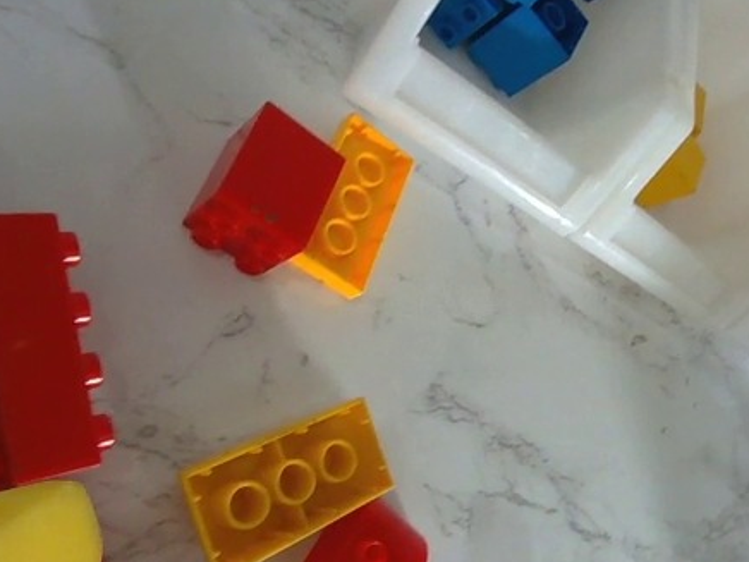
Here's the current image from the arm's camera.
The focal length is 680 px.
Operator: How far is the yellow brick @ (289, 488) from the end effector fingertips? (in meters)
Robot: Approximately 0.118 meters.
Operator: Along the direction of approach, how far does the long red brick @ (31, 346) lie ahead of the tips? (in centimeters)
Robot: The long red brick @ (31, 346) is 6.2 centimeters ahead.
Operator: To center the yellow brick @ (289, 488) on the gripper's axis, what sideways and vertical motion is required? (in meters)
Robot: To center the yellow brick @ (289, 488) on the tool axis, the gripper moves 0.044 meters left and 0.074 meters down.
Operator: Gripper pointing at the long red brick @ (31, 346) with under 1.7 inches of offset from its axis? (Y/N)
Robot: N
